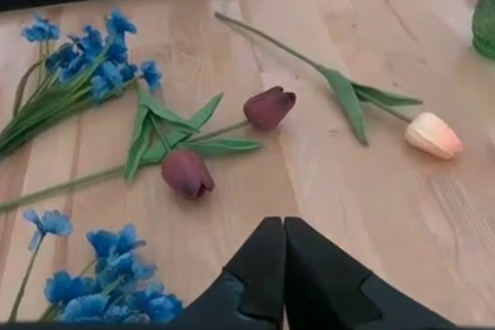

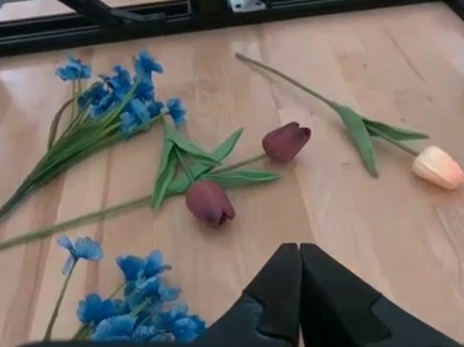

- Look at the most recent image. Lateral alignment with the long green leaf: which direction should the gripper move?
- Right
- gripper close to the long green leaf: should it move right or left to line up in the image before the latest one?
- Right
